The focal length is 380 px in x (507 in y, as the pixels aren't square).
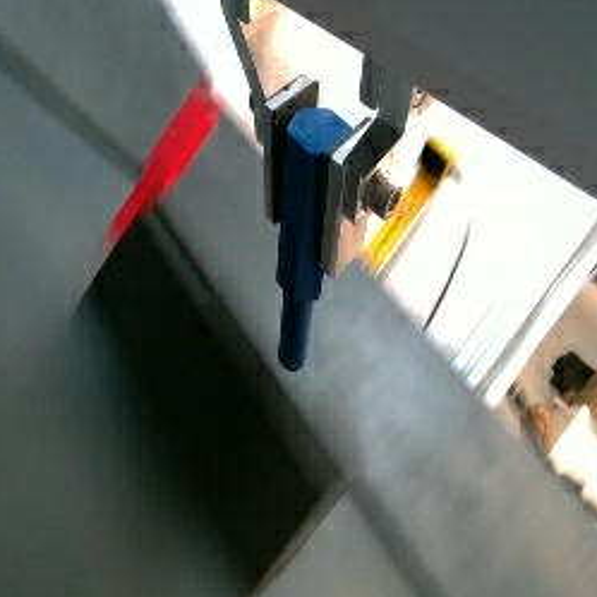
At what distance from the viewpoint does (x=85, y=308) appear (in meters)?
0.160

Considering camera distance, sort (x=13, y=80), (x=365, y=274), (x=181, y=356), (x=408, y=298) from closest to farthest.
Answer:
(x=181, y=356) < (x=13, y=80) < (x=365, y=274) < (x=408, y=298)

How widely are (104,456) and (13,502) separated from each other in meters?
0.032

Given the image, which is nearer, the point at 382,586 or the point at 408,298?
the point at 382,586

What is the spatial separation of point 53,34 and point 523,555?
583 millimetres

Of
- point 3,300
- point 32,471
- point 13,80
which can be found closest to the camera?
point 32,471

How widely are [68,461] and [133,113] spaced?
1.470 ft

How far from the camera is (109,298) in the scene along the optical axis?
6.38 inches

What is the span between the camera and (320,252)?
0.476 feet

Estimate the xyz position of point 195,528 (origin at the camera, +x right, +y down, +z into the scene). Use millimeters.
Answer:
(-35, 58, 125)

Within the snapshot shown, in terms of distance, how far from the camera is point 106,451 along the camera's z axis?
0.114 m

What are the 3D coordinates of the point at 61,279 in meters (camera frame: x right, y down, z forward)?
(-0.103, -0.006, 0.159)

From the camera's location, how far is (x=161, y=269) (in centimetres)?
15.6

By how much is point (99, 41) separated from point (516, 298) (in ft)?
1.873

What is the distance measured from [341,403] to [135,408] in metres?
0.263

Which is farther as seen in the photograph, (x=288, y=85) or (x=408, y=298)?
(x=408, y=298)

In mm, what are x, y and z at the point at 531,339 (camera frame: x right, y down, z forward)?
(308, 41, 502)

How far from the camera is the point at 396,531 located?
324mm

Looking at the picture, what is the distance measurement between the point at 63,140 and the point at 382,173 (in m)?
0.302

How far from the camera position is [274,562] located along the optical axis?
0.398 ft

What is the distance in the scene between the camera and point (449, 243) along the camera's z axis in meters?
0.577

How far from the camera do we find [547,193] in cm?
55.6

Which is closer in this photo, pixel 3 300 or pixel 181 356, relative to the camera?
pixel 3 300
